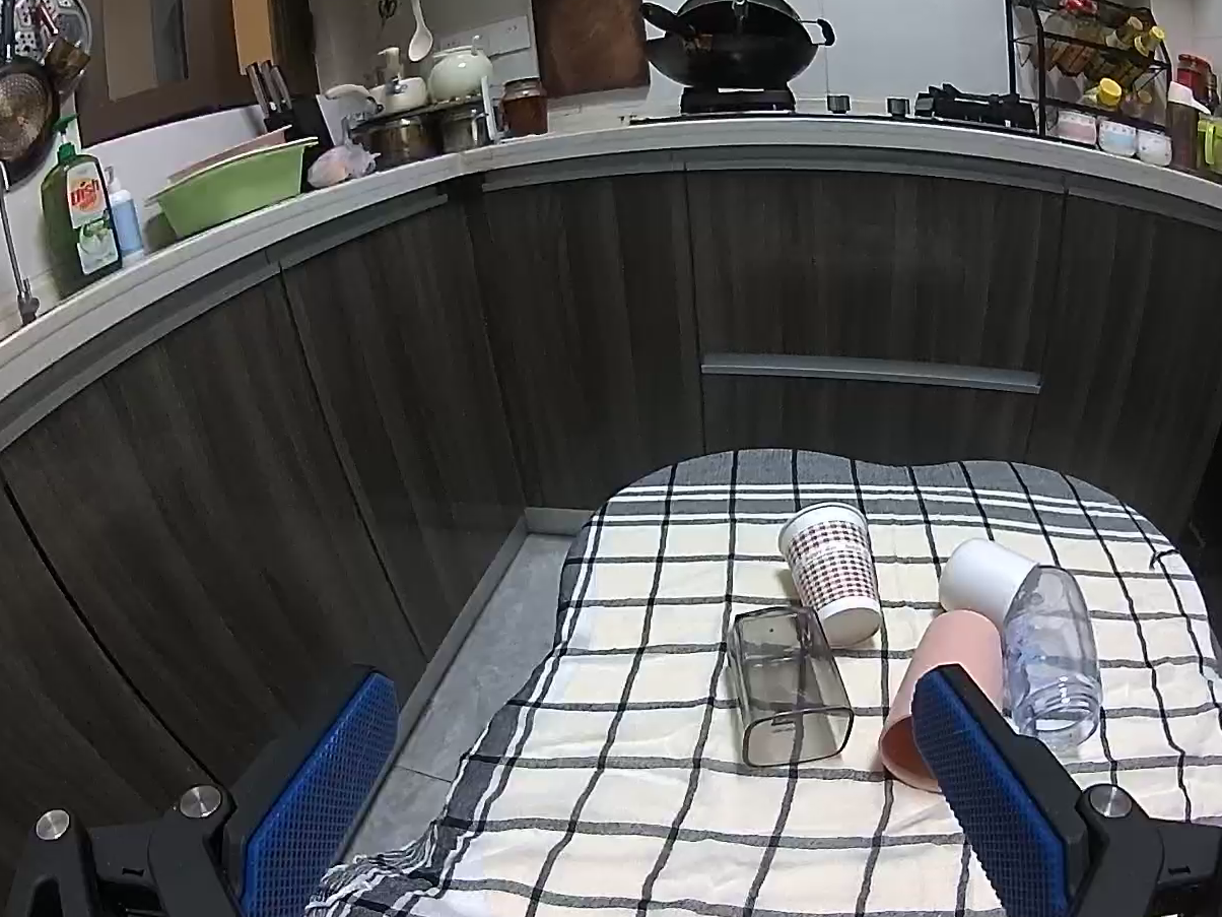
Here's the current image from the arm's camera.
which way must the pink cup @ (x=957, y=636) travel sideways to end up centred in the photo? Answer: Left
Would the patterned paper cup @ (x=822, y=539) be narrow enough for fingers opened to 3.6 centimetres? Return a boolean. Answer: False
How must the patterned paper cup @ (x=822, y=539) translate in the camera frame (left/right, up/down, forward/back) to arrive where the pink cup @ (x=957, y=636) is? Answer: Right by 6.9 centimetres, down by 5.7 centimetres, back by 9.3 centimetres
